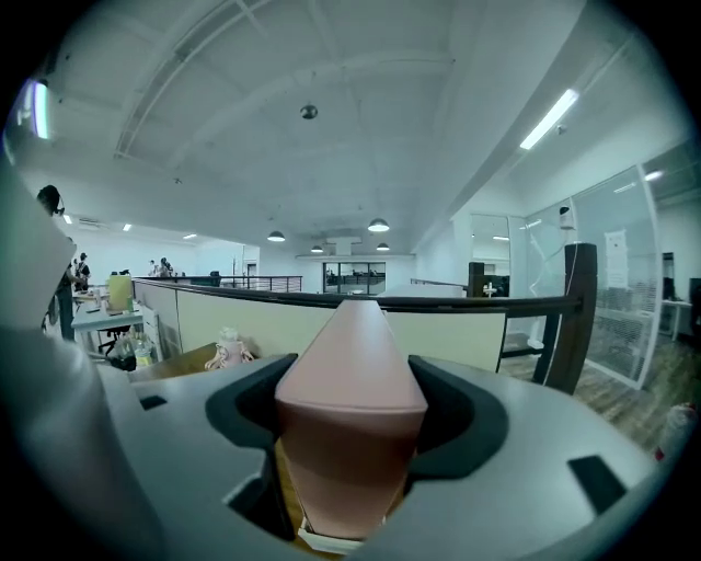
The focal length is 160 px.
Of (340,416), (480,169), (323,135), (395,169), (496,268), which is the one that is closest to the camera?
(340,416)

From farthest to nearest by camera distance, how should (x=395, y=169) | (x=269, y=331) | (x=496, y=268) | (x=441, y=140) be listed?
(x=496, y=268) → (x=395, y=169) → (x=441, y=140) → (x=269, y=331)

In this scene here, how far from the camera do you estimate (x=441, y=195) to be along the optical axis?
2385mm

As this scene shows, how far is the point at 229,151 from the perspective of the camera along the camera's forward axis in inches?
93.88

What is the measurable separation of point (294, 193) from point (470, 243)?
454.5 centimetres

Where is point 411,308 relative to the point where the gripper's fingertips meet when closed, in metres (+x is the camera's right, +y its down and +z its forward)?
(0.204, 0.050, 0.416)

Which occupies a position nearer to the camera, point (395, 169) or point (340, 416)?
point (340, 416)

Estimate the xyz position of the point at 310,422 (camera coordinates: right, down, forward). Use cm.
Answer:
(-2.2, 7.7, 6.9)

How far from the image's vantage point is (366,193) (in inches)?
172.08

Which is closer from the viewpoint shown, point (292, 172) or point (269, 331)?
point (269, 331)

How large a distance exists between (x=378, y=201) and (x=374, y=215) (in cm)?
98.1

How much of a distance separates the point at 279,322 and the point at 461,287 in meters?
2.173

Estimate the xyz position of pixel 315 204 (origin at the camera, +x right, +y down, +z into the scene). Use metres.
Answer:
(-1.141, -2.336, 4.972)

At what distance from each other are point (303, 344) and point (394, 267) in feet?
21.815

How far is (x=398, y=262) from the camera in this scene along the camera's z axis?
22.502 ft

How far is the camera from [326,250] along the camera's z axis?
7343 mm

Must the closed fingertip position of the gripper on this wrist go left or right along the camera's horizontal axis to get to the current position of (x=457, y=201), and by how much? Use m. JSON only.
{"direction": "right", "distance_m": 1.453}

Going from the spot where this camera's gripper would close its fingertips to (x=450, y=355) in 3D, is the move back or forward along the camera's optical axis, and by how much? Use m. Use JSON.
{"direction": "forward", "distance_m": 0.370}

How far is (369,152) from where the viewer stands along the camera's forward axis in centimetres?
283.6

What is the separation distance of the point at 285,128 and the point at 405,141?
2161 mm

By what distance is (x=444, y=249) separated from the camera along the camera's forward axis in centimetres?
340.4

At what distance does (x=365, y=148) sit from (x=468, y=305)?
342.5cm

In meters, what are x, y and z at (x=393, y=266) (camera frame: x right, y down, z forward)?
(1.799, -0.443, 6.898)

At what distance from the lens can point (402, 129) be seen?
2.198 m

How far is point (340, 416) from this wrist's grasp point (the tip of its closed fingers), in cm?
4.2

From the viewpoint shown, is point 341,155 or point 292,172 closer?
point 341,155

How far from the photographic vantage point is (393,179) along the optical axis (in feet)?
11.999
